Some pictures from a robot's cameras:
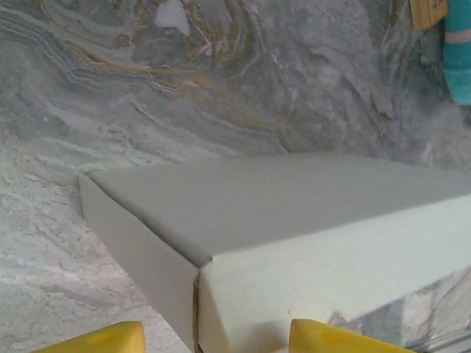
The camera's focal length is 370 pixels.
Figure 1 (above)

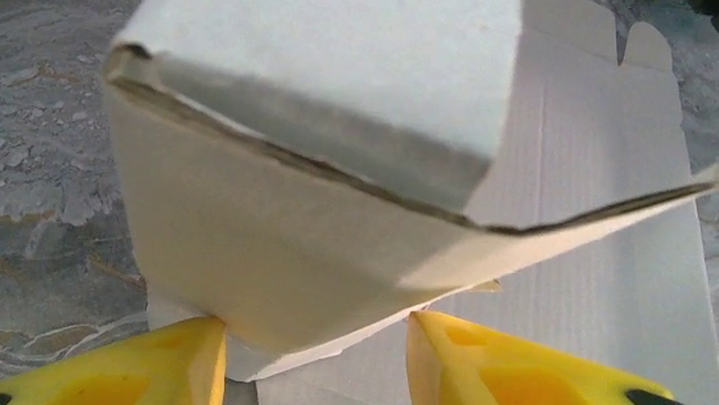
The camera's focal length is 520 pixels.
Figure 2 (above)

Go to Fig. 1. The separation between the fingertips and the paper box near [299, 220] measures 2.1 in.
